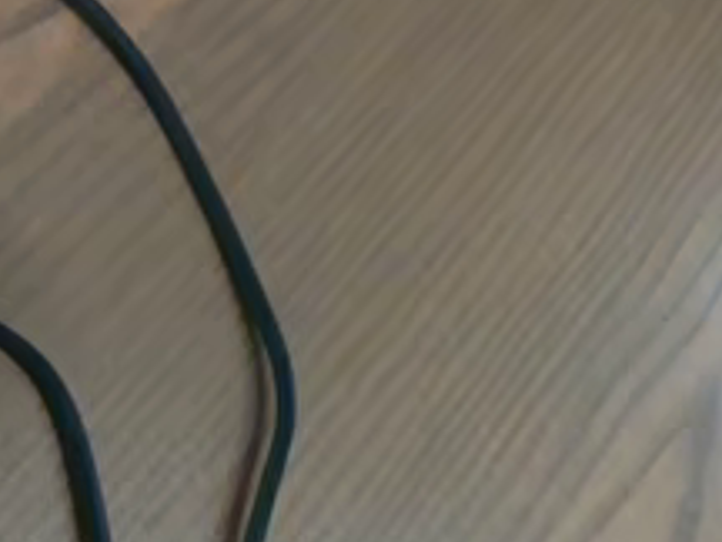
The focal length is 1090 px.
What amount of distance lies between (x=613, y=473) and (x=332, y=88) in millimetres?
128

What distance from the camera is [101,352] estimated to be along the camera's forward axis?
23.5 cm

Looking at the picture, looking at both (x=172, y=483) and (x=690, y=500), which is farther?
(x=690, y=500)

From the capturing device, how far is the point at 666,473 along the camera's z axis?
303 millimetres

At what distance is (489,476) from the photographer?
274mm

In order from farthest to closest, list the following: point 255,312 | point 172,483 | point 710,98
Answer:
point 710,98
point 255,312
point 172,483

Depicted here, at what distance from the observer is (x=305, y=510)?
0.247 metres

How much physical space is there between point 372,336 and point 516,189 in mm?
67

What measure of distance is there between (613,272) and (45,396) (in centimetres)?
16.7

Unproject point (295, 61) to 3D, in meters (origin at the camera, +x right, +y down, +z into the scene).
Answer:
(-0.016, -0.052, 0.283)

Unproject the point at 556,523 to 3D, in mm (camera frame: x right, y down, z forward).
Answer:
(52, 67, 279)

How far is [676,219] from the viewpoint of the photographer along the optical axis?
0.336 meters

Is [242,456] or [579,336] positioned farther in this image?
[579,336]

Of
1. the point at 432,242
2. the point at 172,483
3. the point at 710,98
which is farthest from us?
the point at 710,98

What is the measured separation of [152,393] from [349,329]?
5.3 cm

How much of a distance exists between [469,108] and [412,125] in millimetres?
21

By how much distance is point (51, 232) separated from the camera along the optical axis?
238mm

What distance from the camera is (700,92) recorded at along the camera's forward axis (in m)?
0.358

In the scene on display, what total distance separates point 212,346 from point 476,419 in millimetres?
72

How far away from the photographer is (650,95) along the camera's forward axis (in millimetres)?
346

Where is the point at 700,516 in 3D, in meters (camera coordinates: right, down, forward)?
(0.099, 0.071, 0.304)

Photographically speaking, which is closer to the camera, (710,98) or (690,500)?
(690,500)

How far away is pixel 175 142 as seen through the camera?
25.8 centimetres
